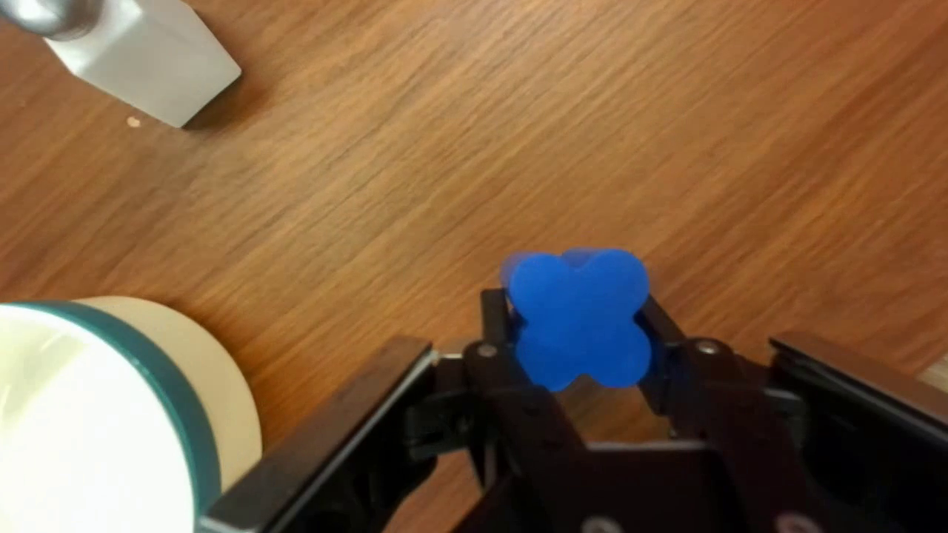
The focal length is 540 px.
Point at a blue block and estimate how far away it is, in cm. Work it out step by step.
Pixel: (581, 322)
Opposite edges: (575, 248), (585, 375)
Span in the image = √((585 - 575)² + (375 - 248)²) = 127 px
Actual span ≈ 3.6 cm
Distance from the camera = focal length · actual span / span in the image = 540 · 3.6 / 127 = 15.3 cm
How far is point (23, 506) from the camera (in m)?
0.22
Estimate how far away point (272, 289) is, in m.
0.22
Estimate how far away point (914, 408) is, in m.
0.10
